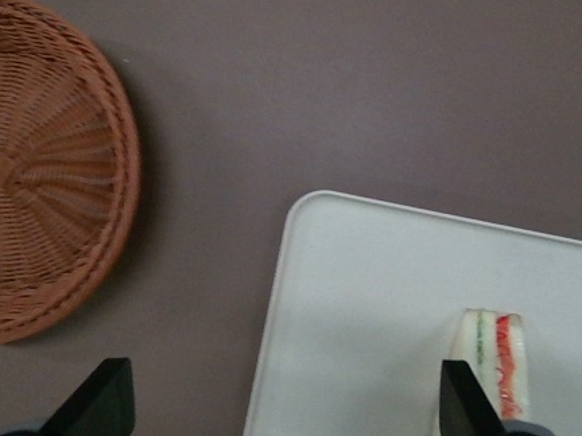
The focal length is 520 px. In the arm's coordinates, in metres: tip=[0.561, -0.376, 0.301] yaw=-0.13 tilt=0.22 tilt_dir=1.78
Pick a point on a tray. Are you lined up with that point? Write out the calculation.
Tray: pixel (377, 279)
Going straight down, the gripper lands at: (340, 273)
Offset right in the image ≈ 0.033 m
Offset up in the image ≈ -0.006 m
Image right, in the arm's axes = (cos(yaw), sin(yaw)) = (cos(-0.13), sin(-0.13)) = (0.992, -0.130)
Image up, in the arm's axes = (-sin(yaw), cos(yaw)) = (0.130, 0.992)
Move = offset right × image right + offset up × image up = 0.033 × (0.992, -0.130) + (-0.006) × (0.130, 0.992) = (0.032, -0.010) m
New position = tip + move = (0.561, -0.376) + (0.032, -0.010) = (0.593, -0.386) m
Distance to move = √(0.032² + (-0.010)²) = 0.034 m
Lined up (within 0.02 m)? 0.034 ≥ 0.02, so no
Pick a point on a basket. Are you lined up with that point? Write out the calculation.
Basket: pixel (19, 158)
Going straight down, the gripper lands at: (340, 273)
Offset right in the image ≈ -0.288 m
Offset up in the image ≈ 0.107 m
Image right, in the arm's axes = (cos(yaw), sin(yaw)) = (cos(-0.13), sin(-0.13)) = (0.992, -0.130)
Image up, in the arm's axes = (-sin(yaw), cos(yaw)) = (0.130, 0.992)
Move = offset right × image right + offset up × image up = -0.288 × (0.992, -0.130) + 0.107 × (0.130, 0.992) = (-0.272, 0.144) m
New position = tip + move = (0.561, -0.376) + (-0.272, 0.144) = (0.289, -0.232) m
Distance to move = √((-0.272)² + 0.144²) = 0.308 m
Lined up (within 0.02 m)? 0.308 ≥ 0.02, so no
